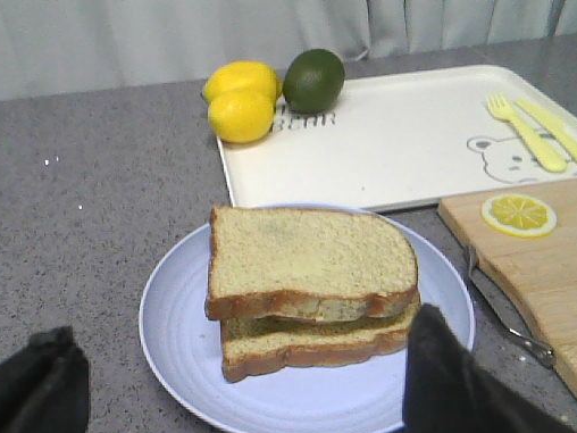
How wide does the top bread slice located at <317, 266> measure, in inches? 5.4 inches.
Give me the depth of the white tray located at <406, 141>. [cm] 59.3 centimetres.
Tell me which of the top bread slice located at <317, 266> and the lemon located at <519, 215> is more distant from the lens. The lemon.
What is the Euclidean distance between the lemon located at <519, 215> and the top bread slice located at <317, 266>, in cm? 19.9 centimetres.
